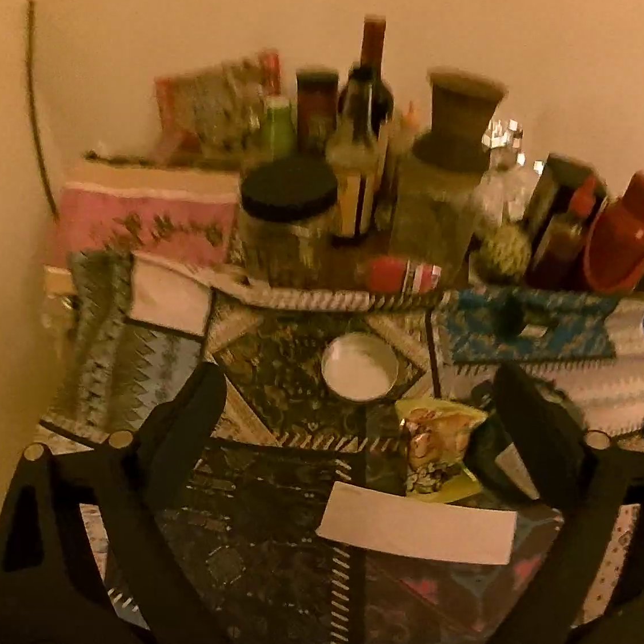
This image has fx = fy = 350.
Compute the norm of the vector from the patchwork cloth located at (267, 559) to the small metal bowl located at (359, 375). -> Approximately 19.0 centimetres
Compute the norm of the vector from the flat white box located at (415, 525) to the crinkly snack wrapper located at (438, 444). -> Approximately 7.1 centimetres
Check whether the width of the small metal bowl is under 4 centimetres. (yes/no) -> No
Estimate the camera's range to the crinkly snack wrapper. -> Approximately 25.6 centimetres
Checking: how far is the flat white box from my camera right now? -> Approximately 21.7 centimetres
